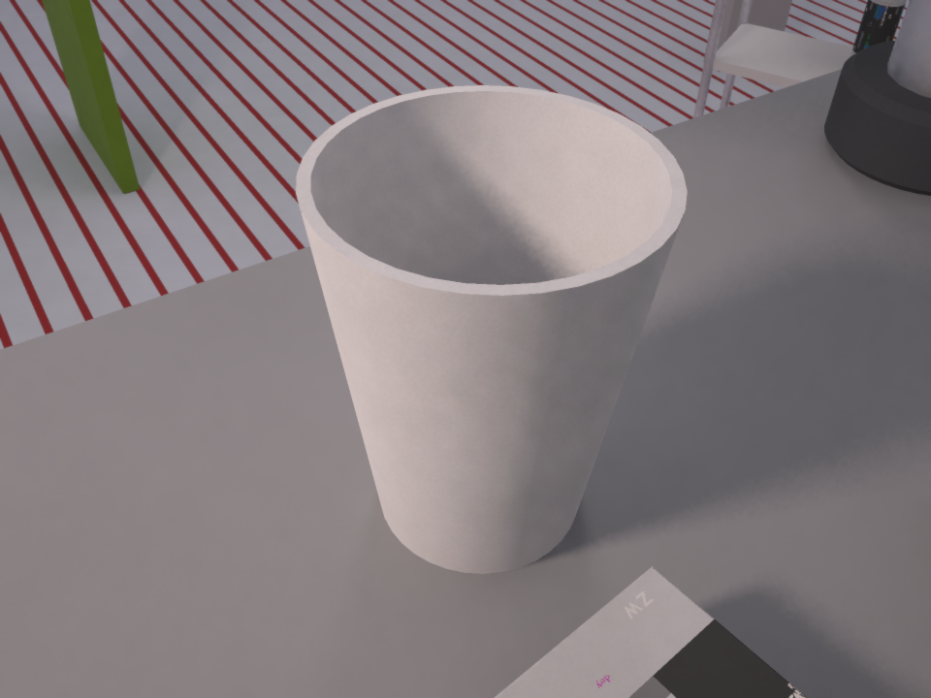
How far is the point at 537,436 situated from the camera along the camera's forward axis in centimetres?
19.5

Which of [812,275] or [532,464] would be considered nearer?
[532,464]

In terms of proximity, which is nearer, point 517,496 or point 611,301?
point 611,301

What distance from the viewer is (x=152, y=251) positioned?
4.865 ft

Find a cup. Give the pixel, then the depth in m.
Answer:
[487, 361], 0.173 m

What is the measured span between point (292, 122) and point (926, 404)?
1666 mm

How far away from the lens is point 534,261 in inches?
9.47

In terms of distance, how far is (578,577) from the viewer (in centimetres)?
23.8

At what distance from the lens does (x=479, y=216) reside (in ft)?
0.775

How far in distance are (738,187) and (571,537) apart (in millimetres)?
198

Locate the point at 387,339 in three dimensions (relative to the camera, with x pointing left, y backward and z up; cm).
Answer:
(1.5, -17.7, 0.2)

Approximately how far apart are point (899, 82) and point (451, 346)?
0.966 ft

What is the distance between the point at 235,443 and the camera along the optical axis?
271 millimetres

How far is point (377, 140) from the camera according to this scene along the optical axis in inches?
8.38

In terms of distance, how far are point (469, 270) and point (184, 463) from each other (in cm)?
10.1

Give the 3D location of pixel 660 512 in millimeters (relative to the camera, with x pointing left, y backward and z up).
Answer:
(-55, -254, -46)

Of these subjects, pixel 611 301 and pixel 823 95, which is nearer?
pixel 611 301

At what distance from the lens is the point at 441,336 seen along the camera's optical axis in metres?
0.170
